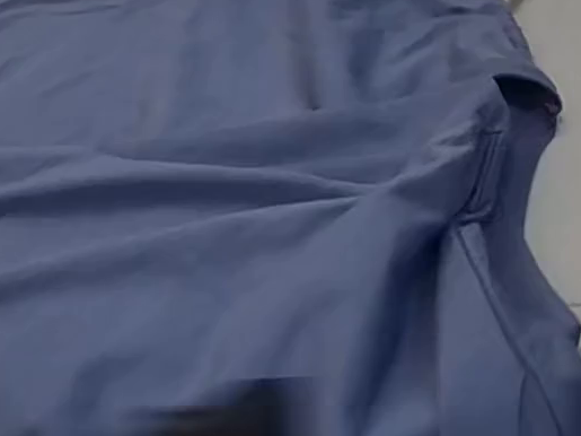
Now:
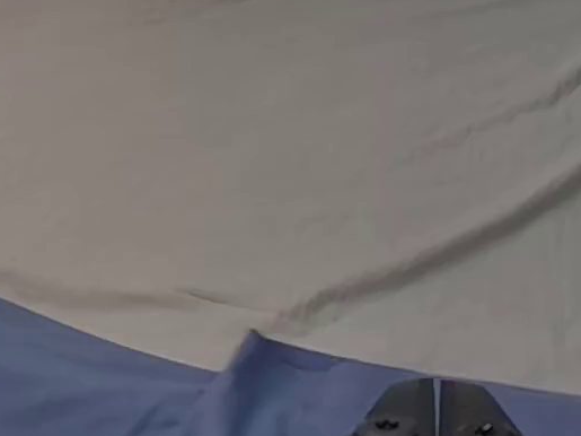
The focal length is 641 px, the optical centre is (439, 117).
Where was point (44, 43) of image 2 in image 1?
out of view
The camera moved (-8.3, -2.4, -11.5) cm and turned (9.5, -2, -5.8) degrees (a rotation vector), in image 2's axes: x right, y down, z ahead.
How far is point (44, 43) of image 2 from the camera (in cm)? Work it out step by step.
Match in image 1: out of view, so can't triangulate
Depth by eye ≈ 64.9 cm
